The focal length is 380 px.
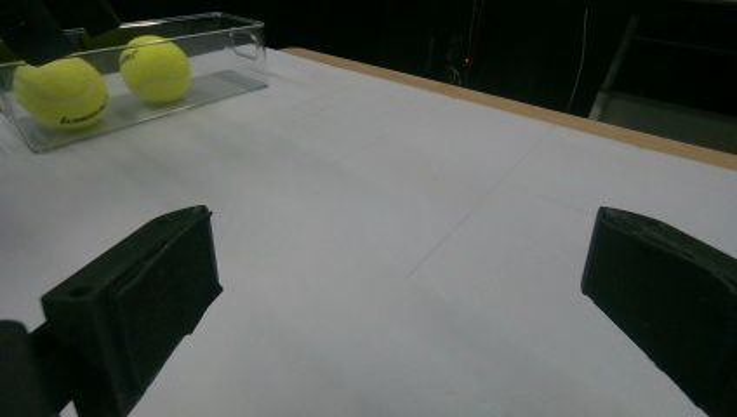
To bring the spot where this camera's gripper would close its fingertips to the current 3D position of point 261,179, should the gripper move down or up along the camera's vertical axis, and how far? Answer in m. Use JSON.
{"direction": "up", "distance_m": 0.029}

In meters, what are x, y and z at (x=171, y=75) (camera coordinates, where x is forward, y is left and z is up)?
(0.373, 0.195, 0.132)

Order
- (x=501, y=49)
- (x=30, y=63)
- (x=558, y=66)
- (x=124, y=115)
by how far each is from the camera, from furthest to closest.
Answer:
(x=501, y=49), (x=558, y=66), (x=124, y=115), (x=30, y=63)

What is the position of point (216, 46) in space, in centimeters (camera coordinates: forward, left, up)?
(39.9, 16.1, 17.2)

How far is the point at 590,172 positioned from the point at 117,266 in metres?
0.340

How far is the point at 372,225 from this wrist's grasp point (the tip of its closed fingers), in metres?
0.139

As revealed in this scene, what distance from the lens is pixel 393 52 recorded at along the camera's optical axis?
144.3 centimetres

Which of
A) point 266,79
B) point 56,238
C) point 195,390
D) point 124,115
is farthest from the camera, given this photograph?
point 266,79

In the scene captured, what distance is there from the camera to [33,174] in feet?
0.951

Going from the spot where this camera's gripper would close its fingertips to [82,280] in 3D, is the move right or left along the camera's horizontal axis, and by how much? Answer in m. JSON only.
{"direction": "left", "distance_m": 0.055}

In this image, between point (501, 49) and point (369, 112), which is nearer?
point (369, 112)

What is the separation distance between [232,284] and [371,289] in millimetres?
76

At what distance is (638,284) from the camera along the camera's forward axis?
2.89 inches

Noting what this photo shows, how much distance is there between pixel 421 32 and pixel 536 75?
0.491m

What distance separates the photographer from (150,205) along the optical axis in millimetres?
261

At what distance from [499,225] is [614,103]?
1393 millimetres

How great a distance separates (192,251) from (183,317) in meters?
0.014

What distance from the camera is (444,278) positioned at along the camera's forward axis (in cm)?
21.3

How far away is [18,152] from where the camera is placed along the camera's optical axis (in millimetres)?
317

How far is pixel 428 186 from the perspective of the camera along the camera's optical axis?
0.291 meters

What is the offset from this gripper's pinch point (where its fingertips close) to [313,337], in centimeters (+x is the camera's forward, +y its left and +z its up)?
(6.7, 3.5, -5.5)

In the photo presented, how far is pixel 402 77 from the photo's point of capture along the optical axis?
1.785ft

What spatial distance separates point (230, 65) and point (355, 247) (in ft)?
0.989

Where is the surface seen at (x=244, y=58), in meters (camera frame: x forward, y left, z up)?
(0.432, 0.142, 0.172)

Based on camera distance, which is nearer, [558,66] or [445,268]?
[445,268]

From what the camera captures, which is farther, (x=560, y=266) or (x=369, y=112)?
(x=369, y=112)

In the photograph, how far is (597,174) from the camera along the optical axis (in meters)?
0.312
